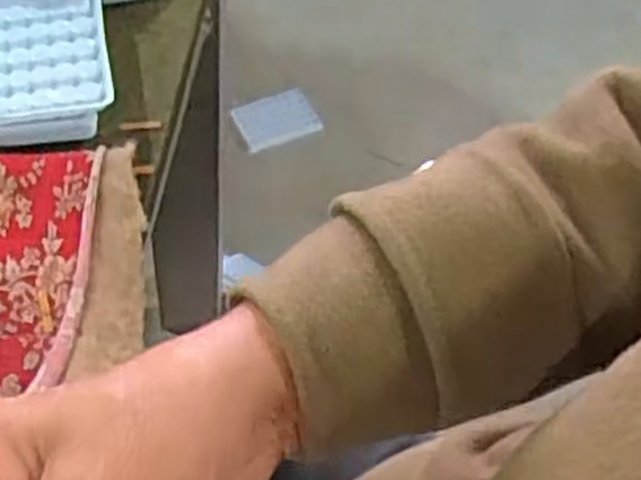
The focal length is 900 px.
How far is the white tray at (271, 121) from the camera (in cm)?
138.6
